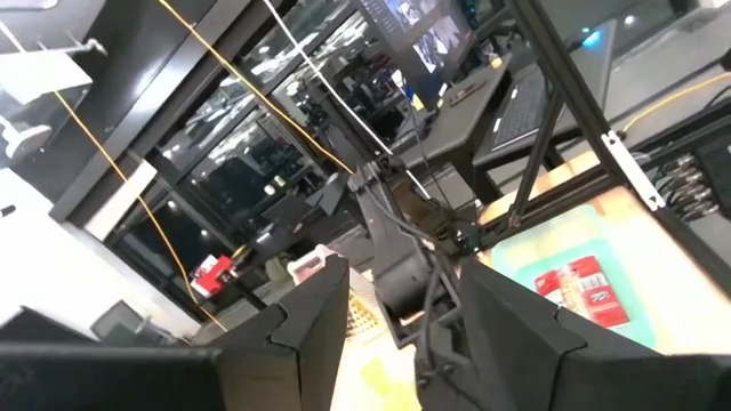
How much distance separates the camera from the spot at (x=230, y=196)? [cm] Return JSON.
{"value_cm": 408.1}
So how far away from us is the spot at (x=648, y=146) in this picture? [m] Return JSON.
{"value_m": 0.693}
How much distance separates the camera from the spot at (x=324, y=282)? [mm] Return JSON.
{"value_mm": 85}
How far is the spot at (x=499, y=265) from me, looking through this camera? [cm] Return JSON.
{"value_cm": 74.8}
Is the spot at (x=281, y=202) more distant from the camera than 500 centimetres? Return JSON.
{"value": false}
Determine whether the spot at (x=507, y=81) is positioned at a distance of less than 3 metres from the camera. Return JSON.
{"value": true}
